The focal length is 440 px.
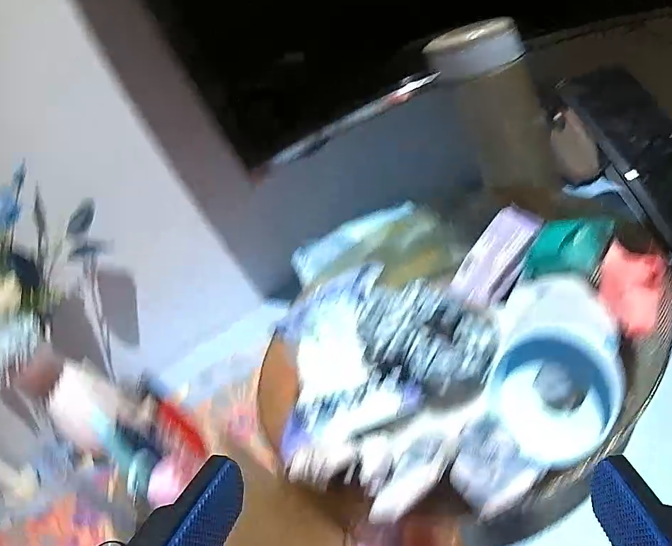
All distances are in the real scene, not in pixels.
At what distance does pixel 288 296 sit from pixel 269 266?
4.4cm

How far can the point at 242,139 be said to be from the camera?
1.172 feet

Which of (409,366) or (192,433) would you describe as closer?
(192,433)

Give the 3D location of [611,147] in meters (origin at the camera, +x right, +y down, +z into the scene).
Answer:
(0.185, -0.095, 0.252)

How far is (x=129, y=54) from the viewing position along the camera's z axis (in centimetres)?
39.0

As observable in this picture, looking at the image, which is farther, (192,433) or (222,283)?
(222,283)

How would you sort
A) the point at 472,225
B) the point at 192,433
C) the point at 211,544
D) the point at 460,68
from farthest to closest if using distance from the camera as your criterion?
the point at 472,225, the point at 460,68, the point at 192,433, the point at 211,544

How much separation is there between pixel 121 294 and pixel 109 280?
0.024 m

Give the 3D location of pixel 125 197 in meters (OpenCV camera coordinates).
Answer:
(-0.247, -0.093, 0.463)

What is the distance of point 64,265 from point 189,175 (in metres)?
0.184

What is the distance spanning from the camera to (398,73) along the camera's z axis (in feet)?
1.125

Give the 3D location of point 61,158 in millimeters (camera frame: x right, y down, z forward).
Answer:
(-324, -142, 426)

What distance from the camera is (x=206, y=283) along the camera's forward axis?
20.88 inches

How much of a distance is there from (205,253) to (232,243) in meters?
0.036

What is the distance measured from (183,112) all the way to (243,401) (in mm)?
305

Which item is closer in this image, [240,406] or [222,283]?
[240,406]

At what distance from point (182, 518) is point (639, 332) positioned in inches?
8.31

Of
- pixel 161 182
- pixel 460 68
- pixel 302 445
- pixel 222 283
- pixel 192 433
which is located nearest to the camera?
pixel 192 433

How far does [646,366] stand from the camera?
15.7 centimetres

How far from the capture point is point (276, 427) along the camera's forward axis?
253 mm

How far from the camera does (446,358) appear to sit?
0.646ft

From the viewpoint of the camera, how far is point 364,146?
0.477 m

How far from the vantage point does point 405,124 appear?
47.0 cm
